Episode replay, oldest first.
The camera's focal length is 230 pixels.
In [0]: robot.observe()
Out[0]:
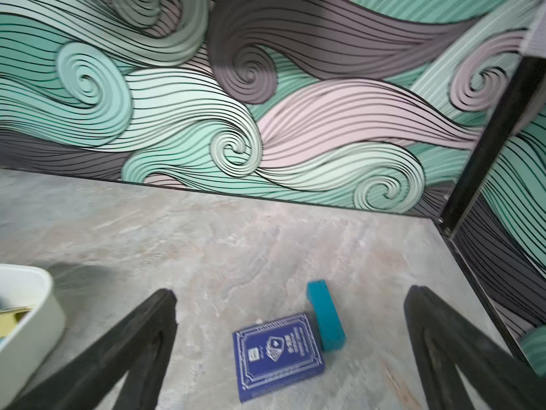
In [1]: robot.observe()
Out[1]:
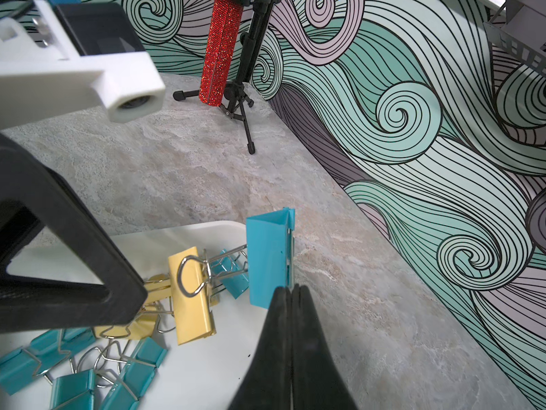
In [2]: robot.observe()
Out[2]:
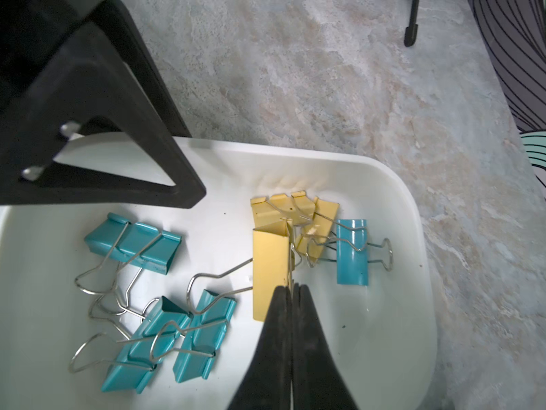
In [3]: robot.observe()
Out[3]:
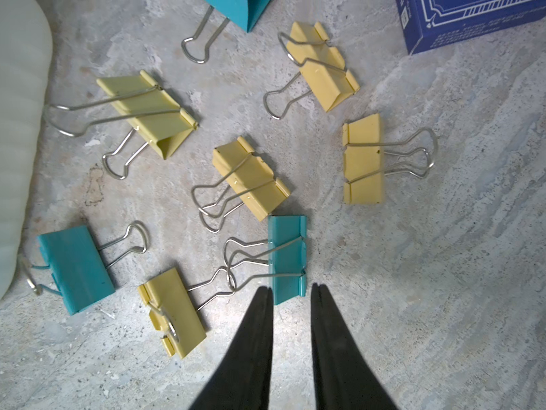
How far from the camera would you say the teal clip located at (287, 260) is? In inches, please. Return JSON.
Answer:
{"value_in": 6.0}
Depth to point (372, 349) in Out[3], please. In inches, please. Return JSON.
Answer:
{"value_in": 6.1}
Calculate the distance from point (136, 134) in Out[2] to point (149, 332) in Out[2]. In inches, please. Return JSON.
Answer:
{"value_in": 4.9}
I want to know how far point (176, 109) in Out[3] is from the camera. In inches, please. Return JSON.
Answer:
{"value_in": 6.6}
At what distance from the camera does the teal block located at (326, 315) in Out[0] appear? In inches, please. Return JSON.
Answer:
{"value_in": 11.4}
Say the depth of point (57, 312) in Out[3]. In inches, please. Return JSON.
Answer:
{"value_in": 6.9}
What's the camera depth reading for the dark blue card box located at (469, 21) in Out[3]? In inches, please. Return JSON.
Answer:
{"value_in": 5.4}
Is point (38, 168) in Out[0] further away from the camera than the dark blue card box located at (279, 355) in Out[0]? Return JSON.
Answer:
{"value": true}
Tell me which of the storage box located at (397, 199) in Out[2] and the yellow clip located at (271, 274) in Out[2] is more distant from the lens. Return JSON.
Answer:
{"value": "storage box"}
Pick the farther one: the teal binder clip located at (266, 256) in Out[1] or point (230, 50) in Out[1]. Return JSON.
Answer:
{"value": "point (230, 50) in Out[1]"}
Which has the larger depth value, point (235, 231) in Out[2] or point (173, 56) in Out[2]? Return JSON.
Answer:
{"value": "point (173, 56) in Out[2]"}
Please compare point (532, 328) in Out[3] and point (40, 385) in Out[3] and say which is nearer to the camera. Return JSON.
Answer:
{"value": "point (532, 328) in Out[3]"}
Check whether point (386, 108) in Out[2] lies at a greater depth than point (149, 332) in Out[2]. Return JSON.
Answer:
{"value": true}
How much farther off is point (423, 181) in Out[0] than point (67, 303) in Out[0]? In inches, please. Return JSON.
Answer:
{"value_in": 4.7}
